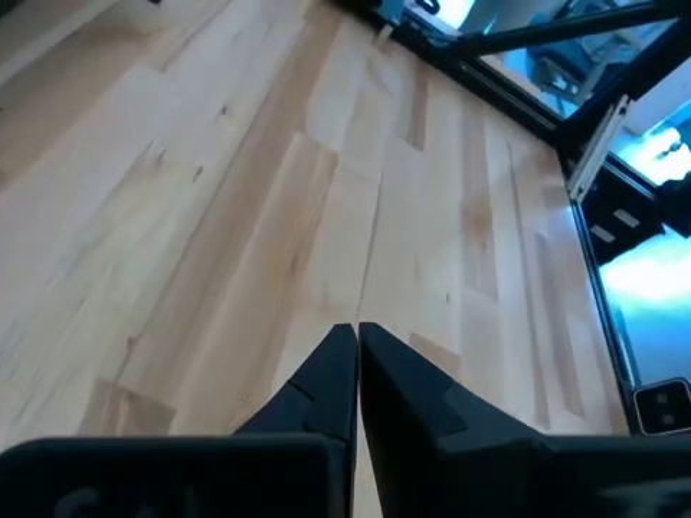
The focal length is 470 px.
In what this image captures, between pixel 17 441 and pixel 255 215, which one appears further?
pixel 255 215

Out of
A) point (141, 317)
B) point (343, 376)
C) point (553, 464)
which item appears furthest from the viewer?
point (141, 317)

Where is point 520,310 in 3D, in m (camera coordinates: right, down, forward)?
(0.156, 0.046, 0.430)

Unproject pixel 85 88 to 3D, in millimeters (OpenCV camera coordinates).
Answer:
(-177, -116, 305)

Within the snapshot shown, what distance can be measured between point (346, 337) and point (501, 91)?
673 mm

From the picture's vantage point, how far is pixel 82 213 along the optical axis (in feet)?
0.834

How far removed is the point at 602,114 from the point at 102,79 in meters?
0.643

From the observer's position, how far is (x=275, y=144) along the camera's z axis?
0.378m

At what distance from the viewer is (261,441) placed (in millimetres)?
35

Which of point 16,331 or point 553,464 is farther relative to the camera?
point 16,331

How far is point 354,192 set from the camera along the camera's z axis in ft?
1.302

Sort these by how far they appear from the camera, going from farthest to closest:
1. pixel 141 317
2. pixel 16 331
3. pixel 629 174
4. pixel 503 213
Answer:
pixel 629 174 → pixel 503 213 → pixel 141 317 → pixel 16 331

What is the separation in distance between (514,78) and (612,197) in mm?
248

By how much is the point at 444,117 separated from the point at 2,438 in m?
0.527

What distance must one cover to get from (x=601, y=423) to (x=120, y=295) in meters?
0.388

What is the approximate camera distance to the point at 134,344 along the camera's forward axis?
23.1 cm

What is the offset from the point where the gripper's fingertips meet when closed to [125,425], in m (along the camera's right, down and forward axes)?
(-0.104, 0.057, 0.098)

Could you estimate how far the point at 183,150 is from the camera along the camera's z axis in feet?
1.052

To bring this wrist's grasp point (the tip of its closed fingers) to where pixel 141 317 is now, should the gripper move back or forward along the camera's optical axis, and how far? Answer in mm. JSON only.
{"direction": "forward", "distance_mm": 130}

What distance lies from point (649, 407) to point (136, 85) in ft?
1.651

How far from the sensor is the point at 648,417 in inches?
16.61

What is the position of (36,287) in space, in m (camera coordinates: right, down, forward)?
(-0.154, 0.014, 0.220)

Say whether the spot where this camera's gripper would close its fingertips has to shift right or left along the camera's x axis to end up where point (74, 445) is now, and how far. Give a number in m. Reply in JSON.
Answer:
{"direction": "left", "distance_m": 0.023}

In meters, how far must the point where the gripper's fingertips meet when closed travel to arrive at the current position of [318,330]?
0.191

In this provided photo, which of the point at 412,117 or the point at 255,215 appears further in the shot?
the point at 412,117

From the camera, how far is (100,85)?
31.3cm

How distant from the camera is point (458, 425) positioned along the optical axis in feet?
0.202
